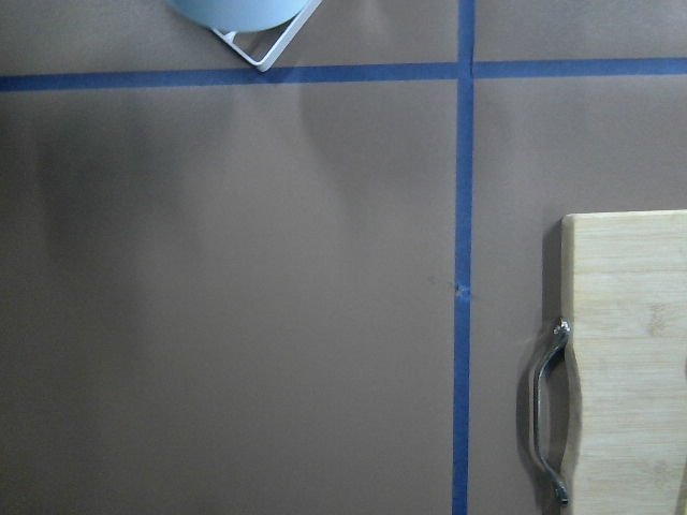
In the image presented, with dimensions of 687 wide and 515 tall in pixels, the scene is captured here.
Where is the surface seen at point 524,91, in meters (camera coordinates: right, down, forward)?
(0.109, -0.101, 0.299)

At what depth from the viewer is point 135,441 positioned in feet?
1.066

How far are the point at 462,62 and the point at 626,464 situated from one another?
0.855 feet

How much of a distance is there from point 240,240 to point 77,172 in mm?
112

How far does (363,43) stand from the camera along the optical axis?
302mm

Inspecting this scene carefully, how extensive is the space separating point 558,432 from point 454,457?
67mm

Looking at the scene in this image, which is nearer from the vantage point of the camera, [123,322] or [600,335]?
[600,335]

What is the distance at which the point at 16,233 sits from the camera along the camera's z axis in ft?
1.044

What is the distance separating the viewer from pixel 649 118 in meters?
0.296

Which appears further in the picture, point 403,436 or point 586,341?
point 403,436

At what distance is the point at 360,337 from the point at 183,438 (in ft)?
0.437

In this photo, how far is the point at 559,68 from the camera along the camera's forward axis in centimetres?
29.7

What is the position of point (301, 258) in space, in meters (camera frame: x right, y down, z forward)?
(-0.027, -0.001, 0.312)

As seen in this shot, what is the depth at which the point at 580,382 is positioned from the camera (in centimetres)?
29.6

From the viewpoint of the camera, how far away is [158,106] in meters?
0.309

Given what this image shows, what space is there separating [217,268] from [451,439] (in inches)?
7.23

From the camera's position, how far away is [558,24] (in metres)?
0.295

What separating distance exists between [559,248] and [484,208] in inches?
2.04

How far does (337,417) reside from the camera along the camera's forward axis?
1.045 feet

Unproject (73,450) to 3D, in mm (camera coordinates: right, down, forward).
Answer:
(-178, 126, 327)
